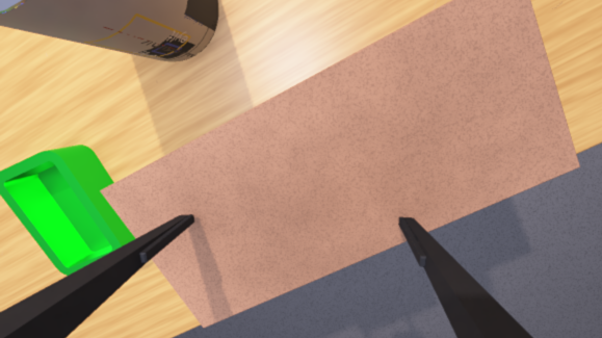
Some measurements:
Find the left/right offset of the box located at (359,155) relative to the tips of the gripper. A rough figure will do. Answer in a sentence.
I need to move sideways to line up with the box located at (359,155), and the move is 3 centimetres to the right.
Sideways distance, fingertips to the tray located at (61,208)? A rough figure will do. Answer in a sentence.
Centering the tool tip on the tray located at (61,208) calls for a sideways translation of 21 centimetres to the left.
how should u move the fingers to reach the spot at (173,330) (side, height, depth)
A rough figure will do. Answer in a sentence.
To touch the spot at (173,330), the robot must shift its gripper 14 centimetres to the left, 16 centimetres down and 8 centimetres forward.
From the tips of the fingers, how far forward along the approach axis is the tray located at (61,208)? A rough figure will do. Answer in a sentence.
In the pointing direction, the distance still to close between the jaws and the tray located at (61,208) is 8 centimetres.
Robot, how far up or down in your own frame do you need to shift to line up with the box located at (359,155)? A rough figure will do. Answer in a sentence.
To line the gripper up with the box located at (359,155) in its own frame, it must move 3 centimetres up.
